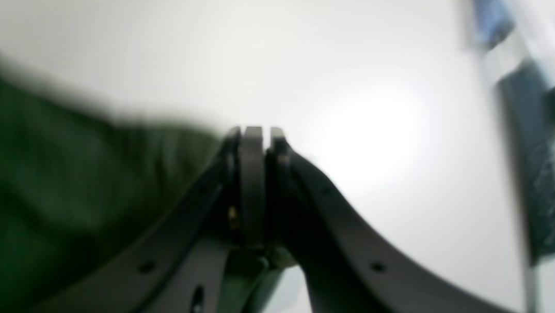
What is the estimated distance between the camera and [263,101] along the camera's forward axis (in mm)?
201

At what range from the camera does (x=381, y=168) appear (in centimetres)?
21.3

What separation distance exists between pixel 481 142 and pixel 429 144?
0.05 m

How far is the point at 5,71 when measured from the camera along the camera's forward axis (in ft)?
0.55

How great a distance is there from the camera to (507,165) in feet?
0.78

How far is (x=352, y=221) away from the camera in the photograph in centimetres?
7.1

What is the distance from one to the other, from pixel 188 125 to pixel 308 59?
0.335 ft

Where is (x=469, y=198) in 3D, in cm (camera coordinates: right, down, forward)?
(14.8, 3.3, 22.4)

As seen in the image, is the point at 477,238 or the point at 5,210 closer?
the point at 5,210

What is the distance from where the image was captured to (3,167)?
0.519 ft

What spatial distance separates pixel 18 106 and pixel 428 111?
0.29 m

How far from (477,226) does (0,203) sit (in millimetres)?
324

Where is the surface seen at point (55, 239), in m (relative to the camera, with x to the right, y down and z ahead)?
(-0.133, 0.049, 0.160)

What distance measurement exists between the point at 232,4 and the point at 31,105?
0.491 ft

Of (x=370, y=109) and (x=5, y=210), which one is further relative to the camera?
(x=370, y=109)

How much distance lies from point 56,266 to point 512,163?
0.34 m

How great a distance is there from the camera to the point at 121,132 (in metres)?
0.18

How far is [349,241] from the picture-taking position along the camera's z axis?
6.4cm

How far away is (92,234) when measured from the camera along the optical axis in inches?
6.45

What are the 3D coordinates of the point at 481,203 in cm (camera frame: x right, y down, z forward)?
(15.9, 3.7, 22.6)

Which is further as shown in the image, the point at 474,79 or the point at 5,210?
the point at 474,79
